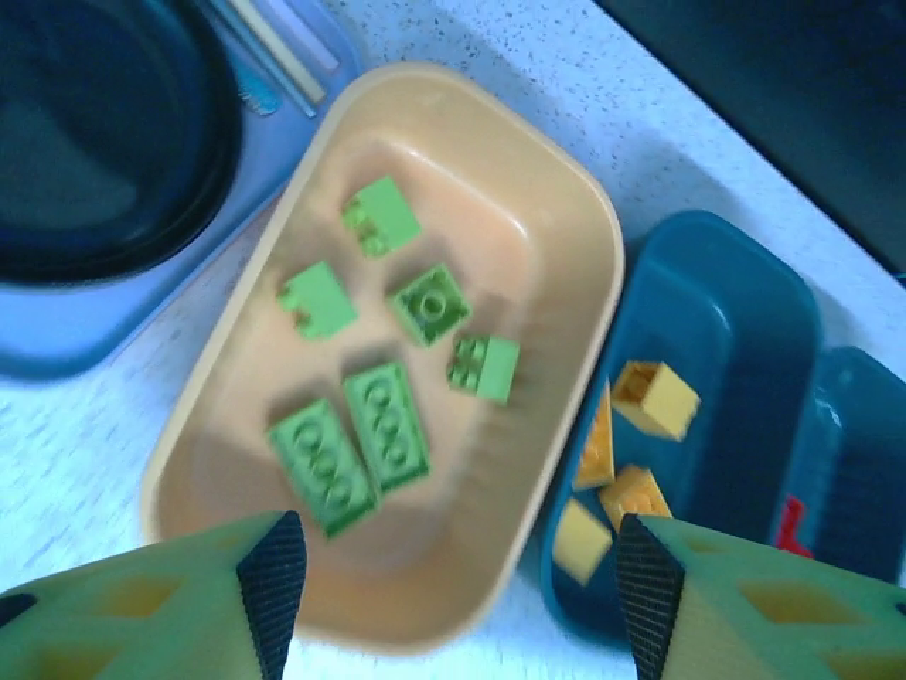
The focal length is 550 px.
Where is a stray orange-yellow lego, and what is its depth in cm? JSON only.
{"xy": [633, 495], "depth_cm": 34.0}
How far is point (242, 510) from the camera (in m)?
0.262
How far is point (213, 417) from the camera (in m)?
0.256
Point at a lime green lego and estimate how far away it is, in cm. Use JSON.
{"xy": [378, 216], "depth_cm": 25.9}
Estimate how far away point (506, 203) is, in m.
0.315
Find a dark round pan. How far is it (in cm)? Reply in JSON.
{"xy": [121, 123], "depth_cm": 23.2}
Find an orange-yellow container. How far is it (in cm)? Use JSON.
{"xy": [524, 227], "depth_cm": 32.3}
